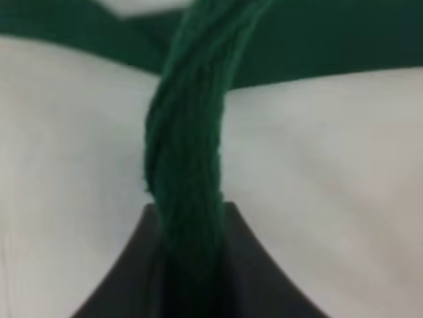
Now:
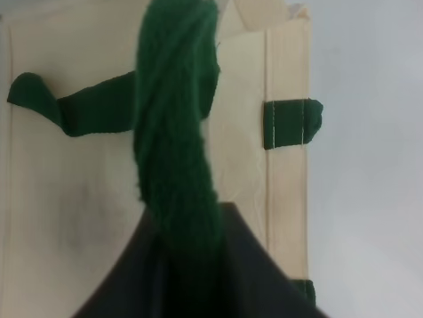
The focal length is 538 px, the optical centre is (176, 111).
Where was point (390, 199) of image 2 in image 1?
out of view
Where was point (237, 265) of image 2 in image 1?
on the gripper
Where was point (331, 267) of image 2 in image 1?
out of view
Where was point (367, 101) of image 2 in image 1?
out of view
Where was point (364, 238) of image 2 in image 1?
out of view
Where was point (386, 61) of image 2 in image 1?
out of view
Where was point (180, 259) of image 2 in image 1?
on the gripper
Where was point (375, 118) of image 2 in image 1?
out of view
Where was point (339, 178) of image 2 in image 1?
out of view
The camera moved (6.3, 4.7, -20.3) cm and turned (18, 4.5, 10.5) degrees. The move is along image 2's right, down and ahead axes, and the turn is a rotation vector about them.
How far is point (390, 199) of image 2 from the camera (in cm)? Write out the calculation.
Same point in image 1: out of view, so can't triangulate
Depth by eye ≈ 44.8 cm
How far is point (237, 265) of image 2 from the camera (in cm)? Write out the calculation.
Same point in image 1: it moves with the camera, so can't triangulate
Depth by eye ≈ 9.2 cm
